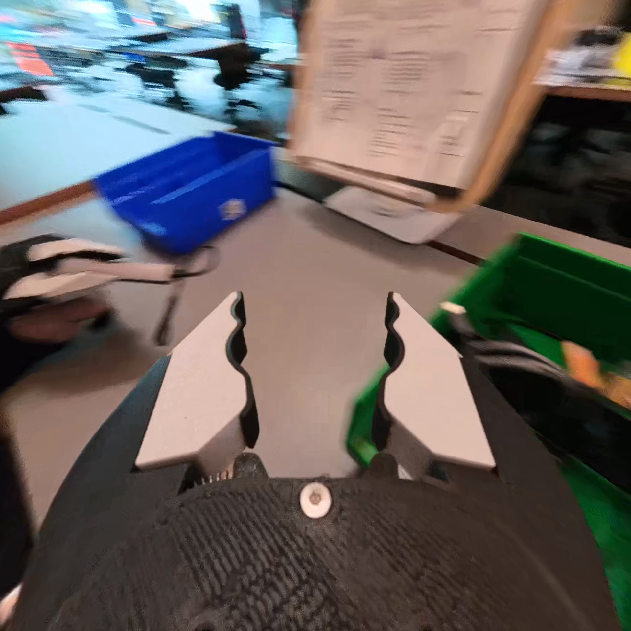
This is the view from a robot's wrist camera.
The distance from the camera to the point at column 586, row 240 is 0.431 m.
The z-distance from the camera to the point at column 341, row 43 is 0.382 m.
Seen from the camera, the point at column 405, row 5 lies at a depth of 0.327 m.
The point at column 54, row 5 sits 3.928 m from the camera.
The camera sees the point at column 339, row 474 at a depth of 0.246 m.
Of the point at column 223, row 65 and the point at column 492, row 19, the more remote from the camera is the point at column 223, row 65.
